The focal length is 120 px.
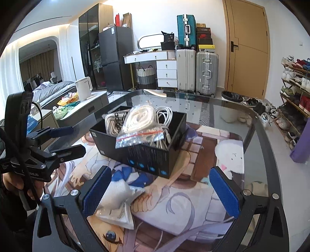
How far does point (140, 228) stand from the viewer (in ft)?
0.44

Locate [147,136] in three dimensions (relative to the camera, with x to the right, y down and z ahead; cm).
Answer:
(-2.1, 0.4, 17.9)

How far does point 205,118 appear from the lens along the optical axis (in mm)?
398

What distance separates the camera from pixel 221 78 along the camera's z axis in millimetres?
1875

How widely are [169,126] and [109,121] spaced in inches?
5.39

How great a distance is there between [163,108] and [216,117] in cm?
25.0

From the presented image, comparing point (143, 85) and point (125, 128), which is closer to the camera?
point (125, 128)

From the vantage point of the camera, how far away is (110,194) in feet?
0.49

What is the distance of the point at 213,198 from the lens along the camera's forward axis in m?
0.17

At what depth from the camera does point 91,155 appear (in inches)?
10.24

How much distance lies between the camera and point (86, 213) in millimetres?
52

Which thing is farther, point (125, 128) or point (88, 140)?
point (88, 140)

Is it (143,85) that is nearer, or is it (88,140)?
(88,140)

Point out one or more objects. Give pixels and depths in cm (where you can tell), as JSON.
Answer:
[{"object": "black box", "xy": [147, 155], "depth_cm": 18.5}, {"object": "clear bag", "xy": [116, 207]}, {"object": "printed anime mat", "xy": [194, 194], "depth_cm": 17.8}, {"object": "kettle", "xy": [83, 91], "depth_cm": 95.1}]

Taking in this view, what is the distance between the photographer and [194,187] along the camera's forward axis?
0.19m

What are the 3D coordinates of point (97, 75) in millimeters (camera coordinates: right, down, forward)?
(-1530, -1422, 2306)

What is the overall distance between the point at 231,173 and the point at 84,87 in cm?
129.0

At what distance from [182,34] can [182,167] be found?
76.46 inches
